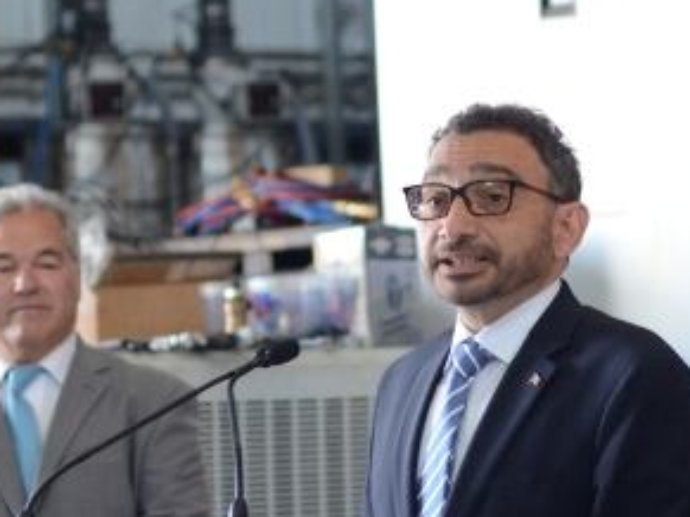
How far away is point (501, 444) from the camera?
2972mm

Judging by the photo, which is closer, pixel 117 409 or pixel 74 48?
pixel 117 409

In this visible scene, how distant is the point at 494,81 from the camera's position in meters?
5.54

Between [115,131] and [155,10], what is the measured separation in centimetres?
265

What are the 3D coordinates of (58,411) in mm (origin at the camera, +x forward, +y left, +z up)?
(4180, 427, -228)

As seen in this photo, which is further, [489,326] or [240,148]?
[240,148]

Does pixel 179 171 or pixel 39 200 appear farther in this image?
pixel 179 171

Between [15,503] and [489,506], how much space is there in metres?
1.33

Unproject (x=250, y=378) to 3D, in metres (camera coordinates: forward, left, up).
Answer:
(5.13, 0.17, -0.22)

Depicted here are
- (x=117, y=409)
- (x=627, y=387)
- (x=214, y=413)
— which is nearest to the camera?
(x=627, y=387)

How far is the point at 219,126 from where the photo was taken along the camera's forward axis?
12.4 metres

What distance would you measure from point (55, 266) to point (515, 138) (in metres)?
1.34

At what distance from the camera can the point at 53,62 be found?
506 inches

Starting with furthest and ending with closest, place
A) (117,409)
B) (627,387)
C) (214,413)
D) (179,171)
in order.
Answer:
(179,171), (214,413), (117,409), (627,387)

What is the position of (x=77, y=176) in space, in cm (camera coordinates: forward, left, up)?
(1186, 113, 35)

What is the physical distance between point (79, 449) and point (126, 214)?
24.2 feet

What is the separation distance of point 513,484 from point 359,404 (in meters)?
2.25

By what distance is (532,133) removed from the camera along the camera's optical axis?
121 inches

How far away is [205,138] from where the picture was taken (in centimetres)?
1231

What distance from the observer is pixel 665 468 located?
2.91 m

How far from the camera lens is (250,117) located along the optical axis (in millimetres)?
12765

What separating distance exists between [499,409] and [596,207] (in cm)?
239

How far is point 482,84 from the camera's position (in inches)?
219
